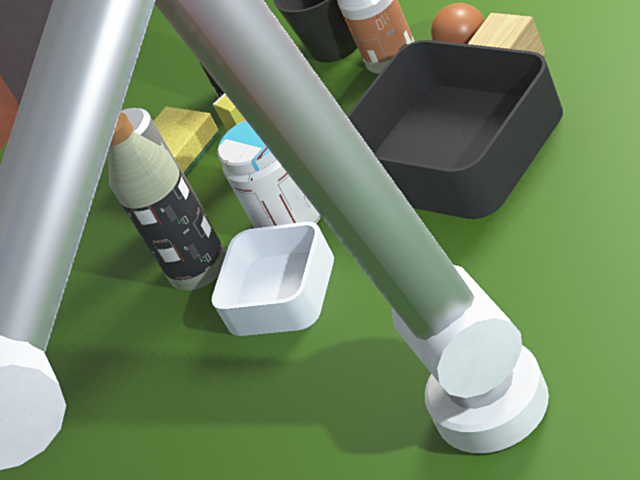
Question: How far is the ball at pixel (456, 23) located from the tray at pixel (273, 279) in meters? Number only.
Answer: 0.3

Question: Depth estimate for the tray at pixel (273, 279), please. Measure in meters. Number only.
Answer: 1.4

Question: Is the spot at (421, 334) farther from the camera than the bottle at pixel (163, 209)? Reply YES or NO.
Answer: NO.

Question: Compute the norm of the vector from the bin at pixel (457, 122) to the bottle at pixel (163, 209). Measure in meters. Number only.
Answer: 0.3

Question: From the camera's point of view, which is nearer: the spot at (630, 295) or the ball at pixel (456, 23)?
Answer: spot at (630, 295)

